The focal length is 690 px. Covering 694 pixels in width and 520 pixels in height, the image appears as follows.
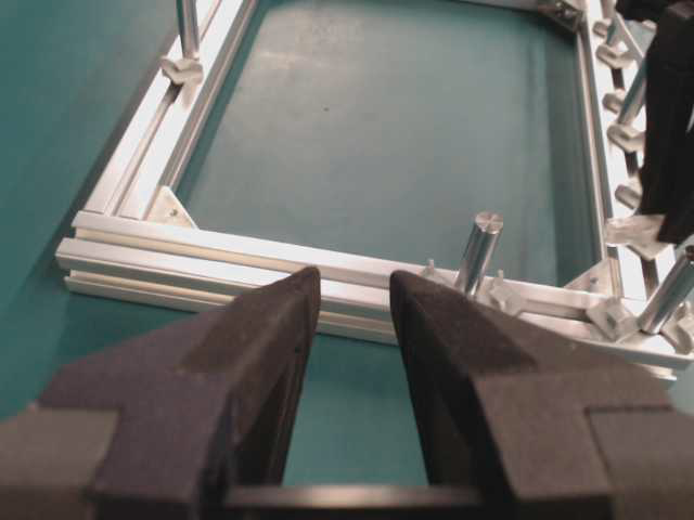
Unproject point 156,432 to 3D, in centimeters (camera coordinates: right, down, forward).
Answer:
(-1.8, 1.8, 7.0)

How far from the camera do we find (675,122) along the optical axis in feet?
0.892

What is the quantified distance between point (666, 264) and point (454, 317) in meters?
0.292

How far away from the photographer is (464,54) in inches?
20.24

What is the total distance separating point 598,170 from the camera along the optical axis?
16.55 inches

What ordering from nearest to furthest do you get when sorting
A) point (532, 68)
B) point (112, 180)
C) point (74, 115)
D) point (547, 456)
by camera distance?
point (547, 456) < point (112, 180) < point (74, 115) < point (532, 68)

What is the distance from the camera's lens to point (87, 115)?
17.43 inches

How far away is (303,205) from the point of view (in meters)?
0.404

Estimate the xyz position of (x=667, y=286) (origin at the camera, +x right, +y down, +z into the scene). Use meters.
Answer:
(0.146, 0.014, 0.301)

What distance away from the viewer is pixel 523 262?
0.387m

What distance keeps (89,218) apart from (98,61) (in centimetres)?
17.8

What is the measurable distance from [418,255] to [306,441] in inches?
5.01

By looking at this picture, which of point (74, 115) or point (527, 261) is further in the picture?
point (74, 115)

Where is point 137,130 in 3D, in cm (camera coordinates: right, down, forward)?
(-11.4, -7.2, 39.7)

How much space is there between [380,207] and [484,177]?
7.3 centimetres

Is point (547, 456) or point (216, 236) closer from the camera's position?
point (547, 456)

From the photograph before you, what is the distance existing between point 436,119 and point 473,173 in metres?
0.054

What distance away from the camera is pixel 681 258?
0.292 meters

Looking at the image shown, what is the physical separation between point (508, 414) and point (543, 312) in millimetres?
279

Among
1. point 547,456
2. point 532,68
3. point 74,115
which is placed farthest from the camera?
point 532,68

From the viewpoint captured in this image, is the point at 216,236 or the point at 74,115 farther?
the point at 74,115

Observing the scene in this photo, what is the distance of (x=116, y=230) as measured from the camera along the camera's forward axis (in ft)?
1.136

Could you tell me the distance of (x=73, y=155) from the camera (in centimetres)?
41.8
